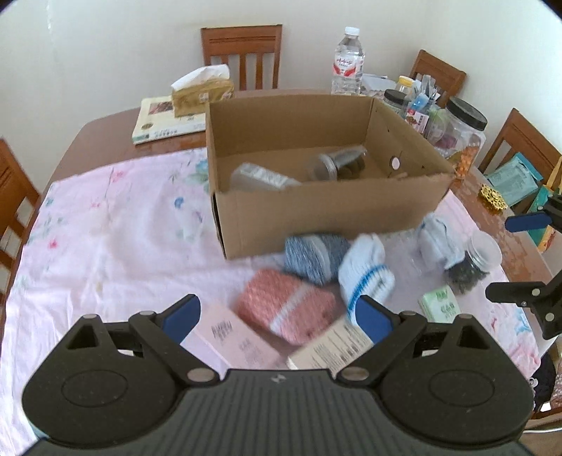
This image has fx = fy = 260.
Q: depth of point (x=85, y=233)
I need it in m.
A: 0.303 m
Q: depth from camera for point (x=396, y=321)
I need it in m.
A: 0.095 m
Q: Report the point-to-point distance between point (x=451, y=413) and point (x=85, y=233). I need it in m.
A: 0.415 m
